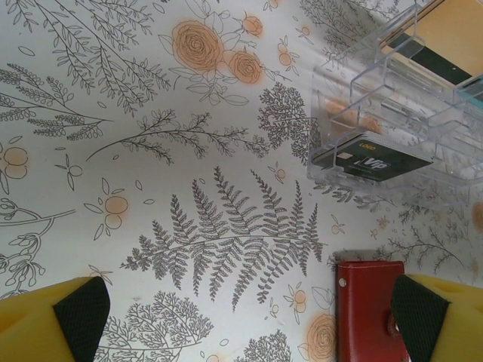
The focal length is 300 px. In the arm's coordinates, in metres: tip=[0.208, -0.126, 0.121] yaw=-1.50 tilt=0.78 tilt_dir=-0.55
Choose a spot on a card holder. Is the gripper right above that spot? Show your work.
Card holder: at (370, 335)
Spot straight below the gripper: (164, 259)
Offset right in the picture ≈ 0.165 m
Offset up in the picture ≈ -0.071 m
Picture right, in the arm's axes = (cos(yaw), sin(yaw)) = (cos(-1.50), sin(-1.50)) = (0.071, -0.997)
Picture up, in the arm's axes = (-sin(yaw), cos(yaw)) = (0.997, 0.071)
Move = offset right * picture right + offset up * picture up = 0.165 * (0.071, -0.997) + (-0.071) * (0.997, 0.071) = (-0.059, -0.170) m
New position = tip + move = (0.208, -0.126) + (-0.059, -0.170) = (0.149, -0.296) m
Length of the move = sqrt((-0.059)^2 + (-0.170)^2) = 0.180 m
Lined up (within 0.02 m)? 0.180 >= 0.02, so no
